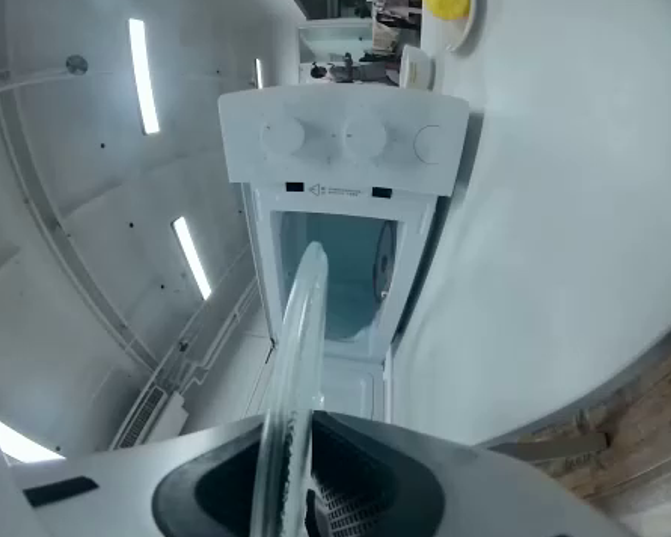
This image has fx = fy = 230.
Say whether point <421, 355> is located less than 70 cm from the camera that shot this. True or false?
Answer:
true
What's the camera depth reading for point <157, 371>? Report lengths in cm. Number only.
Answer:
217.6
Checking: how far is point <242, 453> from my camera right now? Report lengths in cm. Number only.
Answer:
5.7
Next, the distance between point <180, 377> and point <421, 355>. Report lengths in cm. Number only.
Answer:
349.2
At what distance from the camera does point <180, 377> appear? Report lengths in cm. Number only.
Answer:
252.3
